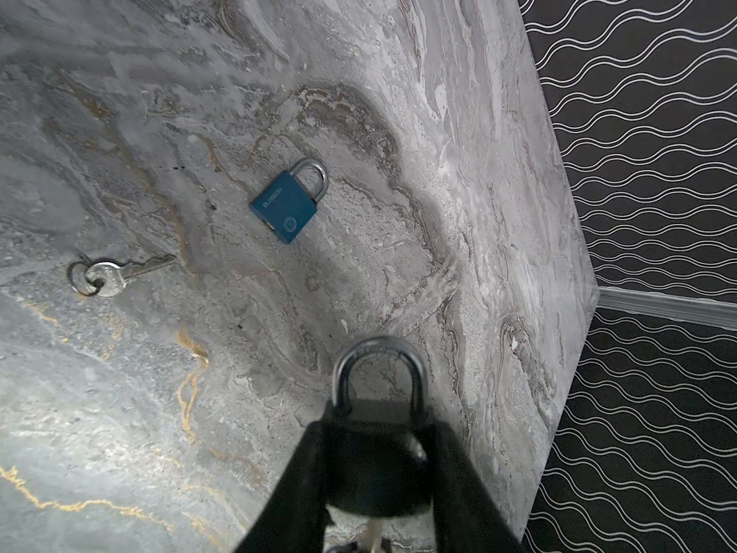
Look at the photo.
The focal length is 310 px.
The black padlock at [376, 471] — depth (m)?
About 0.076 meters.

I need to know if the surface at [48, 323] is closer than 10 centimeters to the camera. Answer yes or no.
No.

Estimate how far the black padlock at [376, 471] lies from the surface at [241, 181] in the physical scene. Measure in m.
About 0.195 meters.

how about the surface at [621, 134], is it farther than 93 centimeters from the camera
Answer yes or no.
No.

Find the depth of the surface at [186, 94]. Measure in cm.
About 18.9 centimeters.

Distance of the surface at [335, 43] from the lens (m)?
About 0.243 meters.

